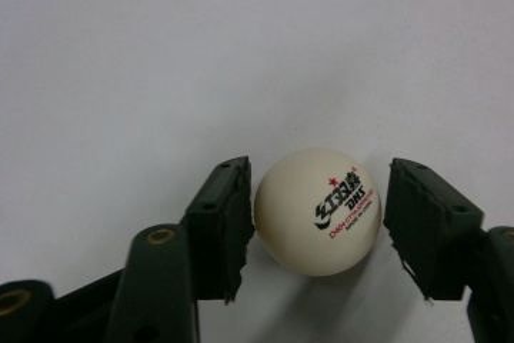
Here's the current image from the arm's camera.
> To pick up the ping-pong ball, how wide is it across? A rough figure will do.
Around 3 cm, I'd say.
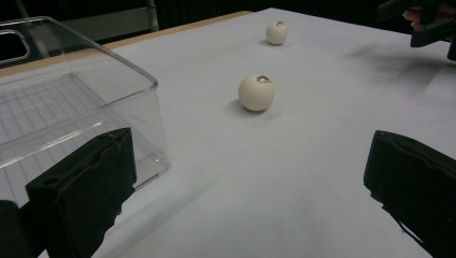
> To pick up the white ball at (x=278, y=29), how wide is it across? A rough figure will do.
Around 4 cm, I'd say.
